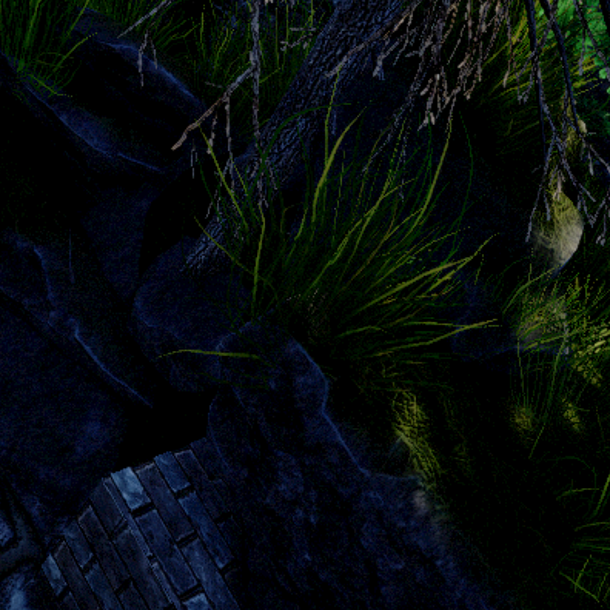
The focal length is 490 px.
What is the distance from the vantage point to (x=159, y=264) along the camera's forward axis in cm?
330

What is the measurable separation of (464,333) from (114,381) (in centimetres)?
198

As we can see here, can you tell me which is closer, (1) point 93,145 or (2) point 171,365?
(2) point 171,365

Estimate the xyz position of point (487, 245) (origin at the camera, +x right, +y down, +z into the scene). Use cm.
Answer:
(104, -32, 268)

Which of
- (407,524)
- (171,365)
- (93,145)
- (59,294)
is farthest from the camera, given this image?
(93,145)

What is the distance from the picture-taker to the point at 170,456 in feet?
7.45

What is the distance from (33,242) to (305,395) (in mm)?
2366

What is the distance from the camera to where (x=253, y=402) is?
1928mm

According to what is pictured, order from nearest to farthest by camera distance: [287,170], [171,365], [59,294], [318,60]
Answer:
[318,60]
[287,170]
[171,365]
[59,294]

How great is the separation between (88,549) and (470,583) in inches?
64.6

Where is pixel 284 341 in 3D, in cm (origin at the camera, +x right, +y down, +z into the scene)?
(-6, 14, 183)

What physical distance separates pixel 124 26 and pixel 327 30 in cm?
234

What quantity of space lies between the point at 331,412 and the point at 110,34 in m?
3.38

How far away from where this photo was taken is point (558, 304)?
263 centimetres

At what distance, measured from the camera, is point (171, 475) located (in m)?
2.21

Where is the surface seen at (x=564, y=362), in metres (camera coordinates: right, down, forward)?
(1.42, 0.32, 2.50)

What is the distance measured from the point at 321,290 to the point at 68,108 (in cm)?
277

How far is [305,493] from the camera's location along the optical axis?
1799 millimetres

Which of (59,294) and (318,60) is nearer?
(318,60)

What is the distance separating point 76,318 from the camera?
3111mm

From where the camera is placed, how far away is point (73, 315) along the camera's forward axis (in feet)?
10.3

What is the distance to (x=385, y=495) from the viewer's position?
1646 mm

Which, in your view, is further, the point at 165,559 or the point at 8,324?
the point at 8,324
